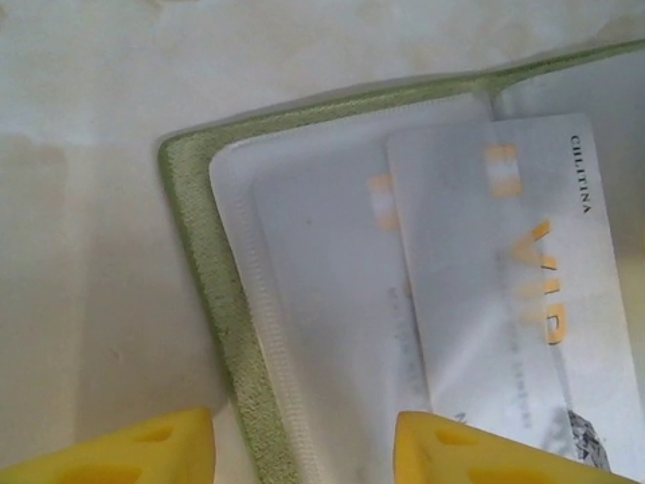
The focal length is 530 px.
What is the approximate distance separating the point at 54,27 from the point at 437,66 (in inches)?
3.20

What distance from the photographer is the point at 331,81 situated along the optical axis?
4.45 inches

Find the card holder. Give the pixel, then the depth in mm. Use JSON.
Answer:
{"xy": [191, 219], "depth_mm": 98}

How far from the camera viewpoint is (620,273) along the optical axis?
4.99 inches

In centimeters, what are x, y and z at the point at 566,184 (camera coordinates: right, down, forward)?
(5.6, -1.3, 12.3)

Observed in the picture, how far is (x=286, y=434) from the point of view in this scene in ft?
0.33

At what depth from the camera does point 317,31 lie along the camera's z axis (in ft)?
0.37

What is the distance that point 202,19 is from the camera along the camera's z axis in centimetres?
10.3

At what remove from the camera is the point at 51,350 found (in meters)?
0.09

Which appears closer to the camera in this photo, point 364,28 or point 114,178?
point 114,178

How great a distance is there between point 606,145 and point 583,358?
51mm

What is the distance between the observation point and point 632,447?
0.12 meters

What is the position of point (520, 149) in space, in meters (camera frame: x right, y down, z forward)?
(0.044, -0.021, 0.120)

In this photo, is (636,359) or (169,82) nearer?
(169,82)

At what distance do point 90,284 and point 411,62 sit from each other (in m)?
0.08

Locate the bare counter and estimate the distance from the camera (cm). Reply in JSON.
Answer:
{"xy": [14, 213], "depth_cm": 8.7}

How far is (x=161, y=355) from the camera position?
0.313 feet
